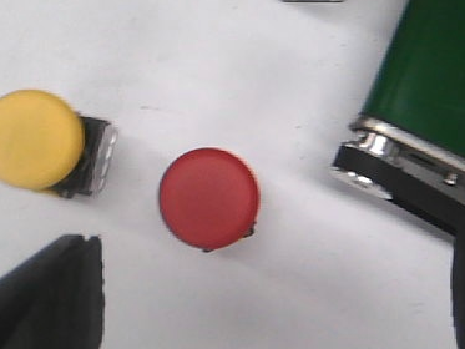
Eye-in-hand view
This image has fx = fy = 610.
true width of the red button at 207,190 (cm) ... 3.7
